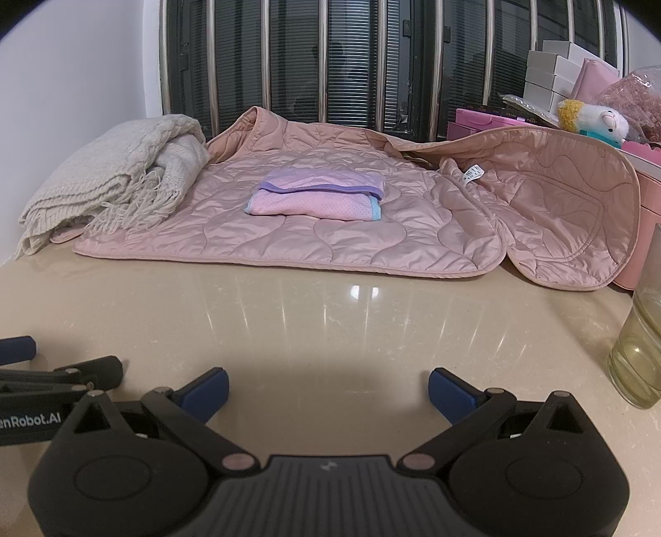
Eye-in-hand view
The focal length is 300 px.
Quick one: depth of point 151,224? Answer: 303 millimetres.
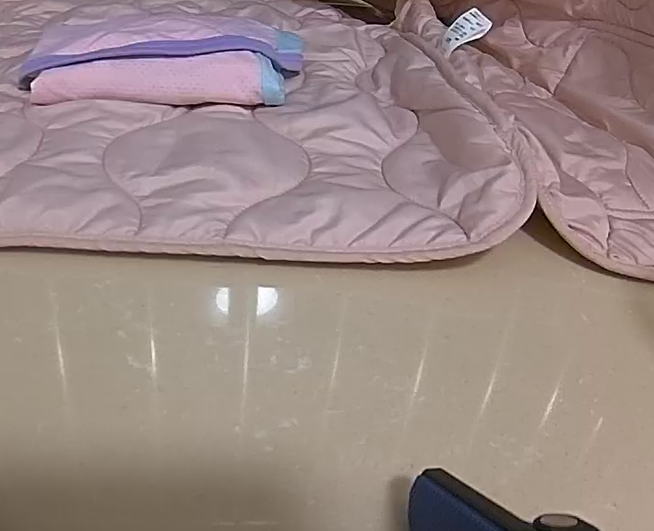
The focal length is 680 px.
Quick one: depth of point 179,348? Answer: 197 millimetres.
